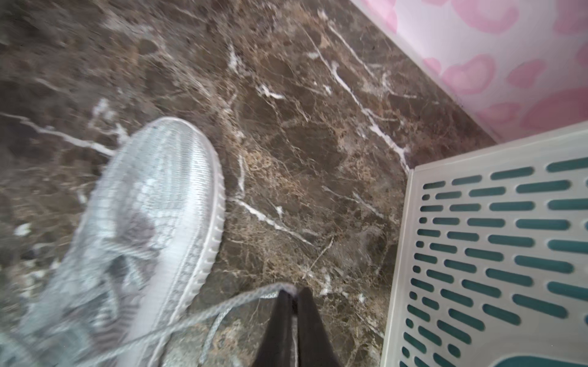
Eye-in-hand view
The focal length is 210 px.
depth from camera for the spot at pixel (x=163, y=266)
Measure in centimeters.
~14 cm

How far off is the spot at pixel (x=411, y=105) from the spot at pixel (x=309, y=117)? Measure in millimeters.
~149 mm

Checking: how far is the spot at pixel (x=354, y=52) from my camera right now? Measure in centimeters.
~26 cm

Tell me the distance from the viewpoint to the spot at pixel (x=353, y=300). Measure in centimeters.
~22 cm

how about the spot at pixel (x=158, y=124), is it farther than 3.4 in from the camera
yes

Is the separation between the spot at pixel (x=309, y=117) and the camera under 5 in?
no

